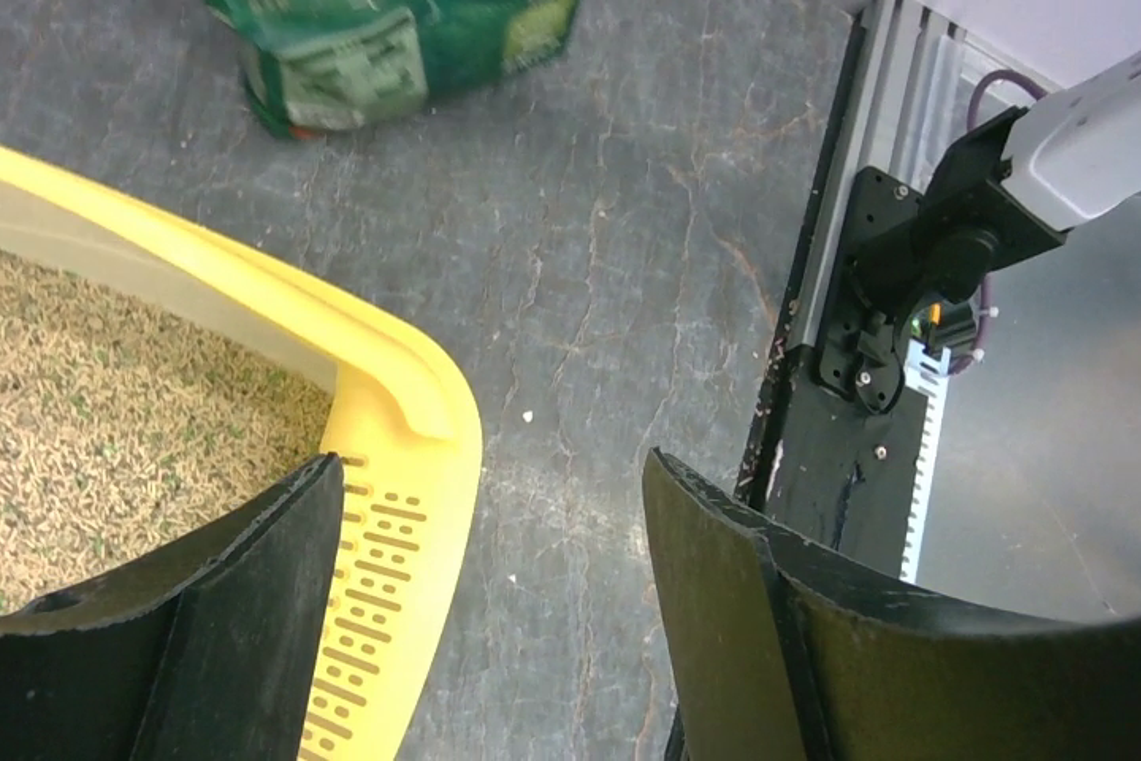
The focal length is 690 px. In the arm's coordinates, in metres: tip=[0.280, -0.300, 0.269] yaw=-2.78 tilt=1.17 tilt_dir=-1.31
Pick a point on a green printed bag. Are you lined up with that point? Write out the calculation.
Green printed bag: pixel (349, 62)
Spot straight below the gripper: (409, 525)
Error right in the image: about -0.040 m
Error up in the image: about 0.241 m
Image right, in the arm's axes = (cos(yaw), sin(yaw)) = (cos(-2.78), sin(-2.78)) = (-0.935, -0.354)
Image up, in the arm's axes = (-sin(yaw), cos(yaw)) = (0.354, -0.935)
Move = error right * image right + error up * image up = -0.040 * (-0.935, -0.354) + 0.241 * (0.354, -0.935) = (0.123, -0.211) m
Goal = tip + move = (0.280, -0.300) + (0.123, -0.211) = (0.403, -0.511) m
Length of the move = sqrt(0.123^2 + (-0.211)^2) = 0.244 m
Lined up (within 0.02 m)? 0.244 >= 0.02, so no
